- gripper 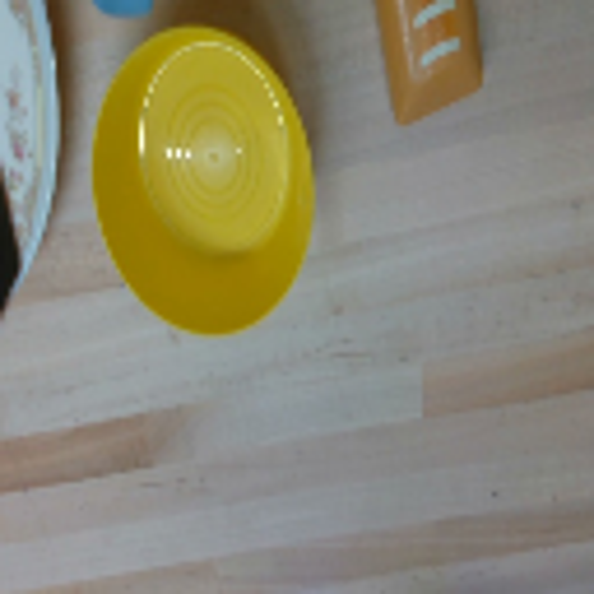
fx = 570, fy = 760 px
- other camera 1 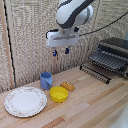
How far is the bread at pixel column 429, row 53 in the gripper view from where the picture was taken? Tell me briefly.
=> Close to 28.6 centimetres.
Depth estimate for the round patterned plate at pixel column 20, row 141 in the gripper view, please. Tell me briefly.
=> 32.5 centimetres.
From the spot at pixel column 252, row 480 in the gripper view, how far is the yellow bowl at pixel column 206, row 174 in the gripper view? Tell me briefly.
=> About 17.8 centimetres apart.
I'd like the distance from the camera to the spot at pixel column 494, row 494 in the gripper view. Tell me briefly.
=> It's 42.4 centimetres away.
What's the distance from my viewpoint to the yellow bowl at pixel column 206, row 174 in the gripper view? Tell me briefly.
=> It's 33.5 centimetres away.
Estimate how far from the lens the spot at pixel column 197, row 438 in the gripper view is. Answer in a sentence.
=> The camera is 40.7 centimetres from the spot at pixel column 197, row 438 in the gripper view.
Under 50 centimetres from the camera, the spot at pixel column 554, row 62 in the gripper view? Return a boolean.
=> true
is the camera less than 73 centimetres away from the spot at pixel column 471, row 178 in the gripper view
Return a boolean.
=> true
